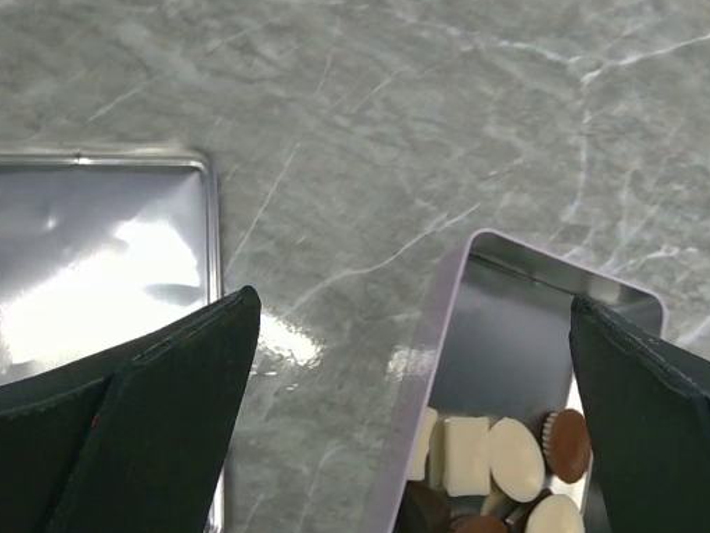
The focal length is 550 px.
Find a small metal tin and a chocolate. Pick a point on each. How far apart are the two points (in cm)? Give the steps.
Small metal tin: at (106, 234), depth ≈ 26.2 cm
Chocolate: at (564, 439), depth ≈ 28.0 cm
Gap across the image ≈ 25.0 cm
Depth gap = 28.0 - 26.2 = 1.8 cm
Total distance = √(gap across the image² + depth gap²) = √(25.0² + 1.8²) = 25.1 cm
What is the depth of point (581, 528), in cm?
25.4
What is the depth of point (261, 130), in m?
0.298
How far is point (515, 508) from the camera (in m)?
0.274
